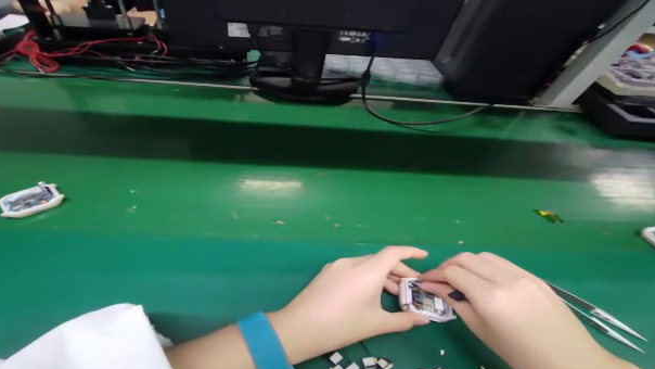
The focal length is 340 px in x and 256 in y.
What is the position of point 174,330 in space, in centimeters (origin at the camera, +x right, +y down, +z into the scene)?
(-11.6, 14.5, 24.5)

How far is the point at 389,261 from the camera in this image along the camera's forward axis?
0.248 meters

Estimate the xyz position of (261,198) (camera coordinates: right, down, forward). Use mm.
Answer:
(-79, 20, 388)

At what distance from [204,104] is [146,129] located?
15.6 centimetres

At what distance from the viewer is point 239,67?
0.604 m

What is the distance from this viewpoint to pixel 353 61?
2.123ft

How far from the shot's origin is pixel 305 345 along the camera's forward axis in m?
0.211

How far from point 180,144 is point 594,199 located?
0.711m

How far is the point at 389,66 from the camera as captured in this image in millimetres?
670

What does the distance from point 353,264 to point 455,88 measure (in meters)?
0.548

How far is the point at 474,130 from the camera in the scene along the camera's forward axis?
22.90 inches

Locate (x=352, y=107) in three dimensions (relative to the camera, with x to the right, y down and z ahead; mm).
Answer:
(43, -184, 608)

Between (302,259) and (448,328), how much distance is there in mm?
133

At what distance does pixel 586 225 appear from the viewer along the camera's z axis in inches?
16.50

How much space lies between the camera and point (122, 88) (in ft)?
1.788

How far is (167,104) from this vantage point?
0.596 meters
